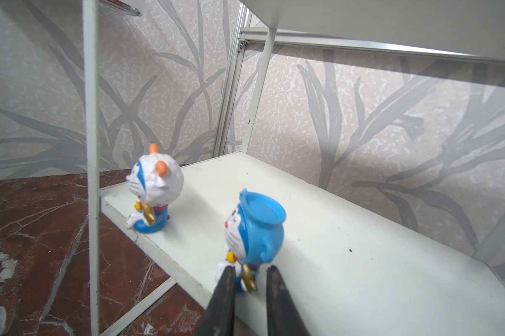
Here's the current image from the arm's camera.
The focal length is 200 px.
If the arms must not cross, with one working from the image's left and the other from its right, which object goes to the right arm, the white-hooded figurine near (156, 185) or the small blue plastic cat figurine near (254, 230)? The small blue plastic cat figurine.
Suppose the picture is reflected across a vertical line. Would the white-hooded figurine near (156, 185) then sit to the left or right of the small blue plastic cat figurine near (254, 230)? Right.
